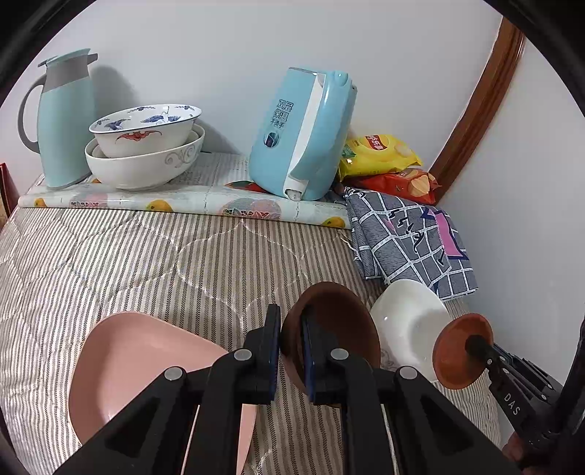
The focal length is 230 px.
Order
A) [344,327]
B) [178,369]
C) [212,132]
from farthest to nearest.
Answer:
1. [212,132]
2. [344,327]
3. [178,369]

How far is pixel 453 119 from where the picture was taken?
0.393m

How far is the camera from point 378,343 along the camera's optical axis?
12.9 cm

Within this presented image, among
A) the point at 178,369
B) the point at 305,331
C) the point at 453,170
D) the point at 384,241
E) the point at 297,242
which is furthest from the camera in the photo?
the point at 453,170

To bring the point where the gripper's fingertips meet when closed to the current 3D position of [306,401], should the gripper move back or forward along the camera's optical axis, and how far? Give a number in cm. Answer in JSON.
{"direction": "forward", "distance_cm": 5.0}

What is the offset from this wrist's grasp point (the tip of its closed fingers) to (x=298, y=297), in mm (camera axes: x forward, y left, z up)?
(122, -11, -14)

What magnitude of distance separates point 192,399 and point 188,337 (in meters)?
0.094

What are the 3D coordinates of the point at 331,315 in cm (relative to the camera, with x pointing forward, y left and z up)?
(13.6, -2.7, -3.9)

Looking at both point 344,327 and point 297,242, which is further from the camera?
point 297,242

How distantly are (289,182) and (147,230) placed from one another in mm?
206

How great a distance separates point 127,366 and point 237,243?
0.191 m

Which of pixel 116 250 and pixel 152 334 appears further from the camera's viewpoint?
pixel 116 250

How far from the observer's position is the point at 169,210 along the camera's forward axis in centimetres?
26.2

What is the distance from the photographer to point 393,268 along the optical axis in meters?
0.266

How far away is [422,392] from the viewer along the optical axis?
54mm

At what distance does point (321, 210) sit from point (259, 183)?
0.349 ft

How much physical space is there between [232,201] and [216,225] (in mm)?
37

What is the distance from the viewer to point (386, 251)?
0.272 meters

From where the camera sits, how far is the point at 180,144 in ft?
0.866

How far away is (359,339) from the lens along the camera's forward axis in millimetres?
134

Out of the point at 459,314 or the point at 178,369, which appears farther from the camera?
the point at 459,314

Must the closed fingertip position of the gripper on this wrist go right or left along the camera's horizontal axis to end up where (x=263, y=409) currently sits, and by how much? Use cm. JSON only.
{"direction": "left", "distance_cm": 2.2}

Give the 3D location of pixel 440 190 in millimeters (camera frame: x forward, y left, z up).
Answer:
(523, -439, 185)

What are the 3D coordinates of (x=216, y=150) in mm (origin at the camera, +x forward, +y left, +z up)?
(407, 148, 211)

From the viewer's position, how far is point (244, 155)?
1.384 feet

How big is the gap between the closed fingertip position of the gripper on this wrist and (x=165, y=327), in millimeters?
96

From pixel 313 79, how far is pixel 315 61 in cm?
15.2
